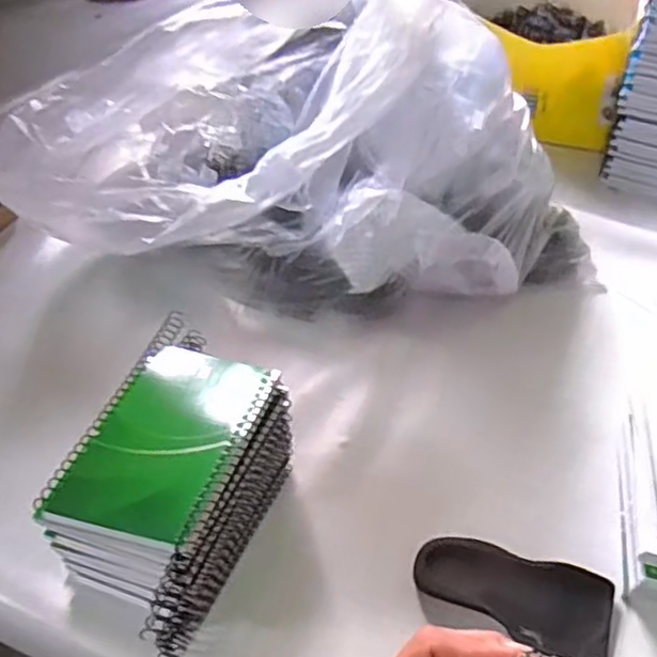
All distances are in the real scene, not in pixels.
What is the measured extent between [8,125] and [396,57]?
30.5 cm

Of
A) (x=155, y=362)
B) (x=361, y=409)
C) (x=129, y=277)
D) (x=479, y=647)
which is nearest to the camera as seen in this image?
(x=479, y=647)

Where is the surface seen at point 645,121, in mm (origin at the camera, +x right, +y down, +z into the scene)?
(339, -221, 720)

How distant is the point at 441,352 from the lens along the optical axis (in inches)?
22.72

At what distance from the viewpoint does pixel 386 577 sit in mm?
429

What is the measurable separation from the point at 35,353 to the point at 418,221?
338mm

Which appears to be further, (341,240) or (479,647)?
(341,240)

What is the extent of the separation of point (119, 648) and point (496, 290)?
411 mm

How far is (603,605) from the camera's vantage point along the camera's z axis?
40.0cm

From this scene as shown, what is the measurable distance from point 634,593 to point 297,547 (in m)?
0.213

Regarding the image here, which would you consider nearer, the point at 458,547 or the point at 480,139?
the point at 458,547

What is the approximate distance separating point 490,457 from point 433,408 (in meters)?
0.061

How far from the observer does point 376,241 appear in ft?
1.945

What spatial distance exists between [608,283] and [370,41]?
0.321 metres

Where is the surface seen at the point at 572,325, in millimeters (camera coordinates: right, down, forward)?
(215, -3, 594)

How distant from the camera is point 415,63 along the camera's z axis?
0.508 meters

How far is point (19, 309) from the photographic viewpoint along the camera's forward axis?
63.8cm

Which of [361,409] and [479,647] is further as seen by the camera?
[361,409]

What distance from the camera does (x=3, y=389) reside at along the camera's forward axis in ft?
1.885

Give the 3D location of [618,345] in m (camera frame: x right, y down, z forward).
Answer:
(0.243, 0.014, 0.562)

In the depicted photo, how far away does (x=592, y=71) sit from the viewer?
2.476 feet

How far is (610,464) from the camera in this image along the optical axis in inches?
18.81

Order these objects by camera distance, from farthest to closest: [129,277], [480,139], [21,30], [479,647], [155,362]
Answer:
[21,30] → [129,277] → [480,139] → [155,362] → [479,647]
